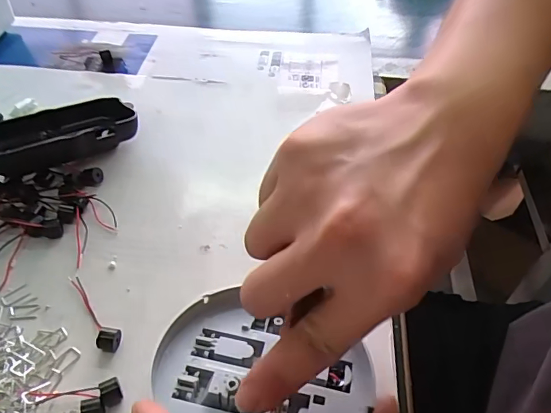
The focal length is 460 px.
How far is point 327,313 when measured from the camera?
0.591 feet

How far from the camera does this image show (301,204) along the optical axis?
0.596 feet

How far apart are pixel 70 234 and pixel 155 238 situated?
0.185ft

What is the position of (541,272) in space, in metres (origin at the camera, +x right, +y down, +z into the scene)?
(0.392, 0.097, 0.676)

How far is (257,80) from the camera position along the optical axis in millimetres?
429

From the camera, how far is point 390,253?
0.532 ft

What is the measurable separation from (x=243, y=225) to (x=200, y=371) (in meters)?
0.11

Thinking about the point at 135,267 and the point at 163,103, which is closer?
the point at 135,267

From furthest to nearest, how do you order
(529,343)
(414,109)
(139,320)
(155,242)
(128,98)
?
(128,98) → (529,343) → (155,242) → (139,320) → (414,109)

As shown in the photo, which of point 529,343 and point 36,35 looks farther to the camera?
point 36,35

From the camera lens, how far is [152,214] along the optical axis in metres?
0.32

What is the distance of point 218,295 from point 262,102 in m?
0.21

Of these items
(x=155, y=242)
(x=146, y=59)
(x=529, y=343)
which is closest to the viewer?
(x=155, y=242)

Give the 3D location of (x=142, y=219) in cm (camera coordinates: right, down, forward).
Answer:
(-9.2, 0.9, 31.8)

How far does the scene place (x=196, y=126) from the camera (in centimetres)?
38.7

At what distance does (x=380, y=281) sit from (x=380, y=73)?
32.7 centimetres

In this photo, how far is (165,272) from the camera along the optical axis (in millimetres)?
287

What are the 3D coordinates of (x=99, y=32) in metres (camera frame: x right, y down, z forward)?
(-0.186, -0.183, 0.484)

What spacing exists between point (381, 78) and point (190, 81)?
0.18 meters

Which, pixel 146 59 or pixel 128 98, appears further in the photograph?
pixel 146 59

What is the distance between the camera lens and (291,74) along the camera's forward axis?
0.43m

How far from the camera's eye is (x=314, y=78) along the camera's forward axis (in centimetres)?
43.0

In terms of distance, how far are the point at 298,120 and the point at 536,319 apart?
25.6cm
